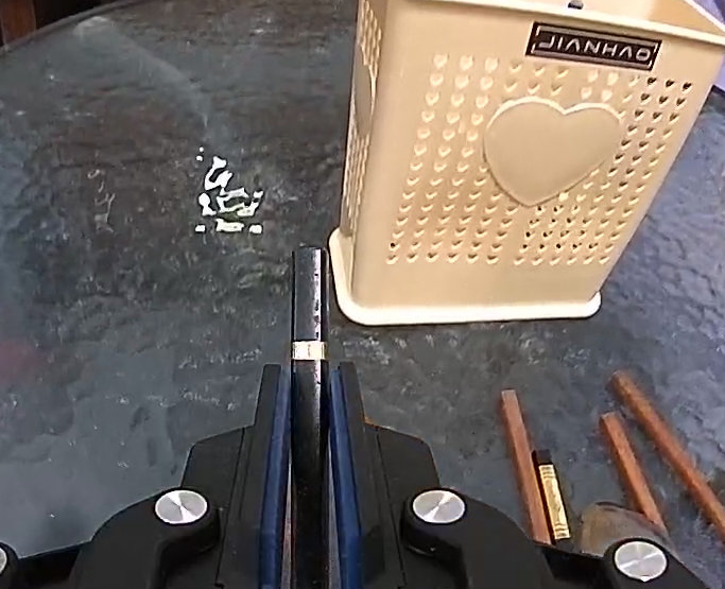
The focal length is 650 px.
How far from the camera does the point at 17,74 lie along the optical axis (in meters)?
0.40

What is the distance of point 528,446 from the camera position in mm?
252

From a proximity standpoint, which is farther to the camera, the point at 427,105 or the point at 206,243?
the point at 206,243

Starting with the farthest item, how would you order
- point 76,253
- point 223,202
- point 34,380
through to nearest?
1. point 223,202
2. point 76,253
3. point 34,380

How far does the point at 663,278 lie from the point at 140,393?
282 mm

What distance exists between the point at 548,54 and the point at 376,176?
7.7cm

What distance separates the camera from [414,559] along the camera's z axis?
7.5cm

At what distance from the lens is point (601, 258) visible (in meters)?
0.29

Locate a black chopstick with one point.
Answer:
[310, 308]

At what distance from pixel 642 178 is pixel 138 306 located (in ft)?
0.74

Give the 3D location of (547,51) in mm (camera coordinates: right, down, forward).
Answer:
(63, -79, 200)

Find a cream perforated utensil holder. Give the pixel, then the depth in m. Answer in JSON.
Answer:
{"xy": [517, 149], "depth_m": 0.229}

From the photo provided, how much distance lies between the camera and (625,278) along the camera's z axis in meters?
0.34

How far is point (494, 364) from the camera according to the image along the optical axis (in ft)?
0.95

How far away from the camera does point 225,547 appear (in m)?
0.07

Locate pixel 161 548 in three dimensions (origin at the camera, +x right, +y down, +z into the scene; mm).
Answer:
(-23, 30, 70)

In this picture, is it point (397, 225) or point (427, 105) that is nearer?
point (427, 105)

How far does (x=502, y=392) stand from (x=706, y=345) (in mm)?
128

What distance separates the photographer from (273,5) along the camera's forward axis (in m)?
0.53
